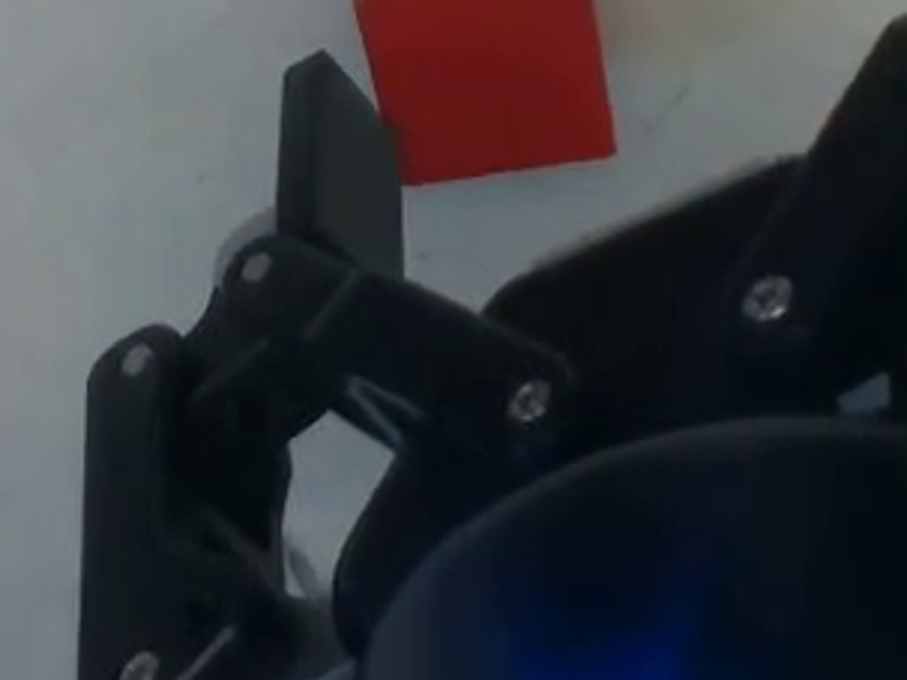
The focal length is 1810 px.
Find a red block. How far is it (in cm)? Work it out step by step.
Pixel: (477, 16)
Opposite edges: (362, 43), (596, 6)
Apparent span = sqrt((596 - 362)**2 + (43 - 6)**2) = 237 px
Real span ~ 4.9 cm
Depth = focal length * real span / apparent span = 1810 * 4.9 / 237 = 37.4 cm
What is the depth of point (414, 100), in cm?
38.4
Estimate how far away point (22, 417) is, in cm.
50.2
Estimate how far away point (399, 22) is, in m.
0.375
